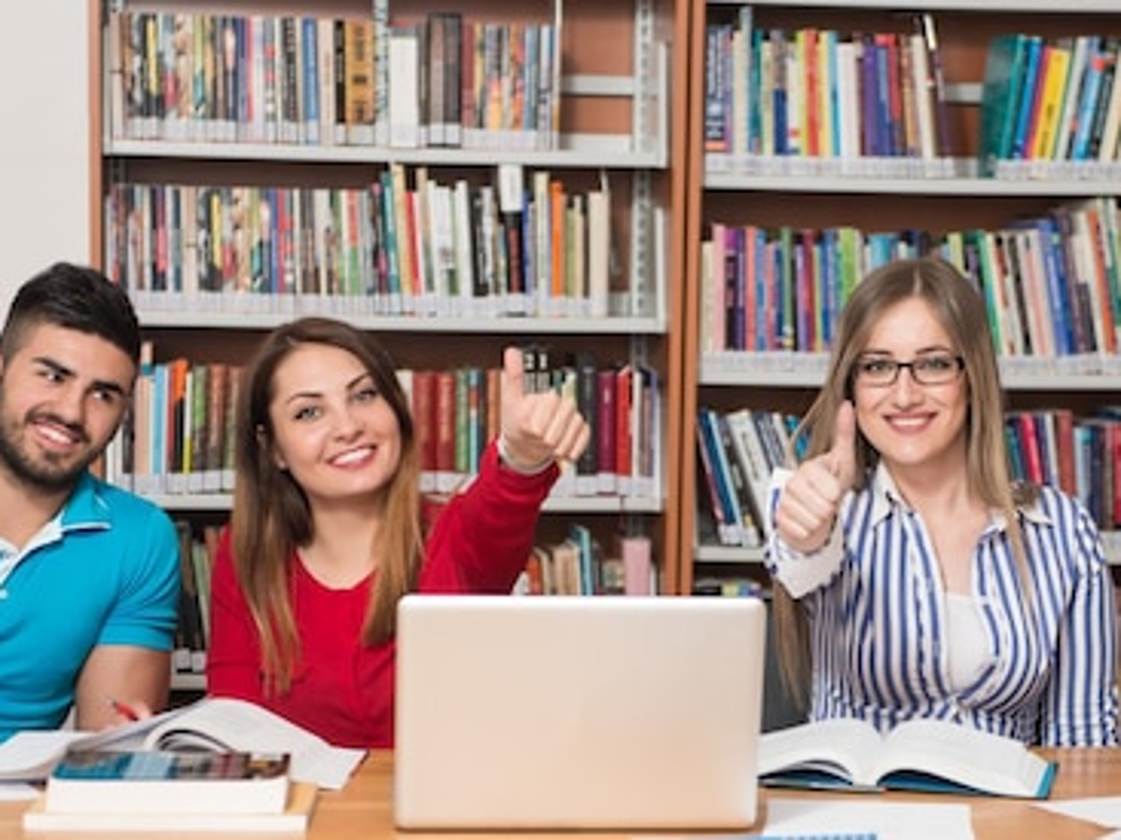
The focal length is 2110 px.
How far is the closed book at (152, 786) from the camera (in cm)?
185.5
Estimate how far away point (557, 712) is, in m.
1.78
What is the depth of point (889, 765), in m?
2.08
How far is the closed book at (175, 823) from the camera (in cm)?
184.2
